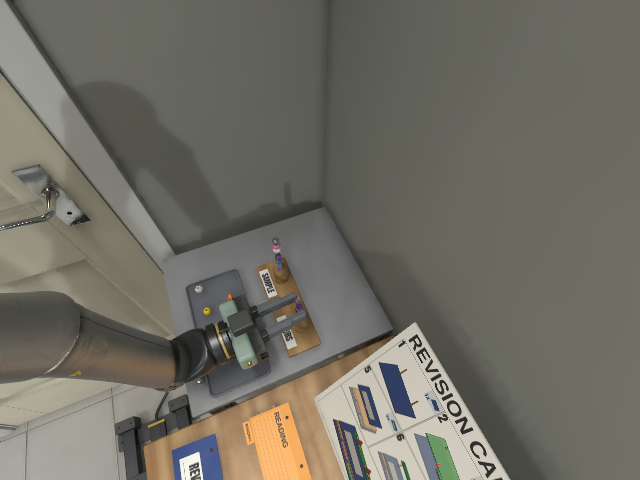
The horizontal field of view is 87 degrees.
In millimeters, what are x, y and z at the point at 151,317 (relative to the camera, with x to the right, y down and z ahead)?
(-537, 247, 1072)

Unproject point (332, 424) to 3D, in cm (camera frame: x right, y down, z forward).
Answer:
(2.2, 33.0, 60.2)

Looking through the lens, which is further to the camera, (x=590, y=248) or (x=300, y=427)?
(x=300, y=427)

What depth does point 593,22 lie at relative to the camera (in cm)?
21.1

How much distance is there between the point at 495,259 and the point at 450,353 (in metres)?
0.227

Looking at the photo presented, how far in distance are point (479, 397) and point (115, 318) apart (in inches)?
37.92

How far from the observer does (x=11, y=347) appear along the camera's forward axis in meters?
0.270

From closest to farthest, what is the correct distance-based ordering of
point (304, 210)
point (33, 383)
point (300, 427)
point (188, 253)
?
point (300, 427)
point (188, 253)
point (304, 210)
point (33, 383)

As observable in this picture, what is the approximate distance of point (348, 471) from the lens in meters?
0.569

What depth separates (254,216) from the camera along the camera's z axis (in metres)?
0.861

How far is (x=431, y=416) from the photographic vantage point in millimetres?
442

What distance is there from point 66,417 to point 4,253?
0.992 meters

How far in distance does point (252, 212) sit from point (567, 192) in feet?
2.253

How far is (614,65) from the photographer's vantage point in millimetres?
209

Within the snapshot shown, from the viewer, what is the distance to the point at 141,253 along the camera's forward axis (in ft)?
2.635

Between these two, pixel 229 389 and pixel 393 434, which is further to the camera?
pixel 229 389

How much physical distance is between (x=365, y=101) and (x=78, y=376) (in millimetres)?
508

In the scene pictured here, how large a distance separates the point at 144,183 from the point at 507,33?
0.622 metres

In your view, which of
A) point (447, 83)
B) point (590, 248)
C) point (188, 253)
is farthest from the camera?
point (188, 253)

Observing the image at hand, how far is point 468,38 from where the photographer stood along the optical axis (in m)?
0.303

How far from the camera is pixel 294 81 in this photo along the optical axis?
1.993ft

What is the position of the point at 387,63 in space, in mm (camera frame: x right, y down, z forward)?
(86, -226, 431)

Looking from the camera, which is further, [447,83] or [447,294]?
[447,294]
